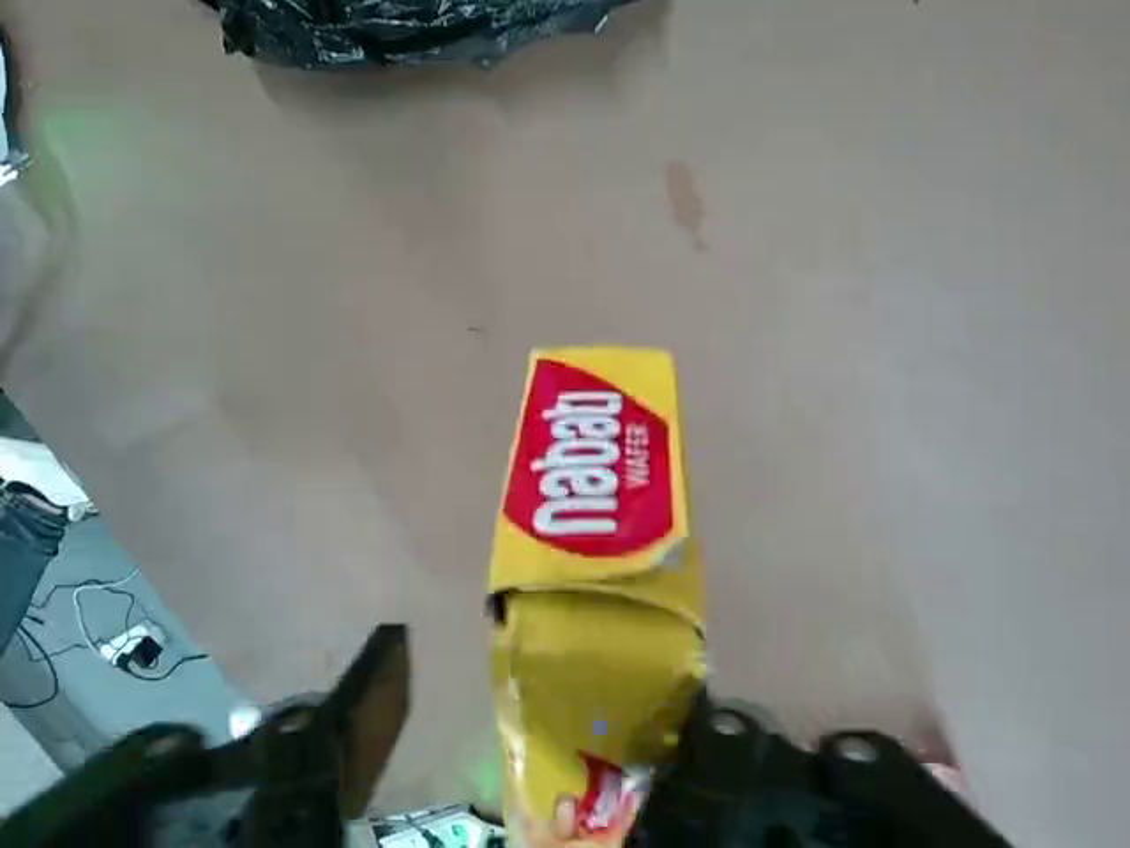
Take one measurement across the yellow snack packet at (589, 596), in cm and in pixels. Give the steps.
True size: about 3.3 cm
Opposite edges: (491, 599), (701, 594)
Size in the image = sqrt((701 - 491)^2 + (599 - 594)^2) = 210 px
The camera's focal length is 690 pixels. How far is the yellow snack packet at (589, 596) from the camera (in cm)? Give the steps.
Depth = focal length * true size / size in the image = 690 * 3.3 / 210 = 10.8 cm
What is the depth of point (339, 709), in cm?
11.3
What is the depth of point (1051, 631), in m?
0.66
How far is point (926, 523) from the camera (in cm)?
62.5
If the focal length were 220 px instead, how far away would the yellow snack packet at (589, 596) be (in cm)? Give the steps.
Depth = focal length * true size / size in the image = 220 * 3.3 / 210 = 3.5 cm
